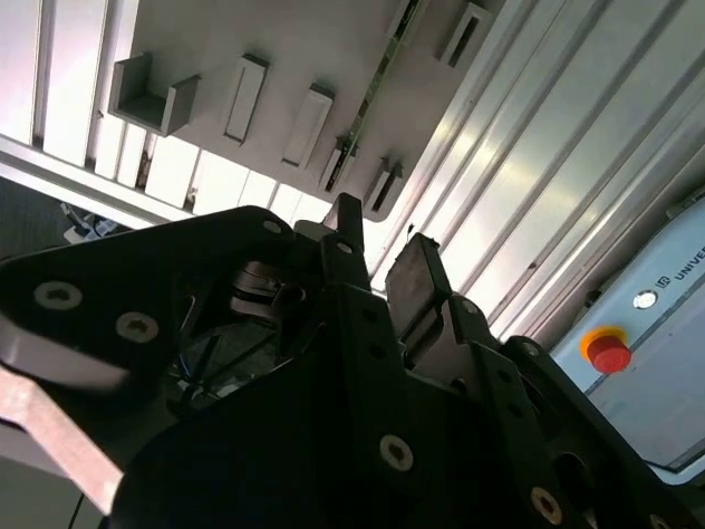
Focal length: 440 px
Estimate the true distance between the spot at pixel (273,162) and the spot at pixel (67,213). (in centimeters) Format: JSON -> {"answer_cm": 123.3}
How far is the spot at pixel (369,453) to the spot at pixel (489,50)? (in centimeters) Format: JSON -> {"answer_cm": 29.2}
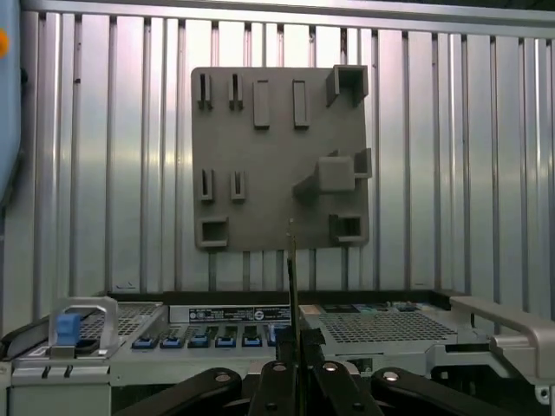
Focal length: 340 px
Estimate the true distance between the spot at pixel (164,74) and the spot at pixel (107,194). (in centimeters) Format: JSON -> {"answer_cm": 15.8}
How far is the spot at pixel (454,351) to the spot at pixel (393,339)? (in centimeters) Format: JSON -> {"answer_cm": 4.8}
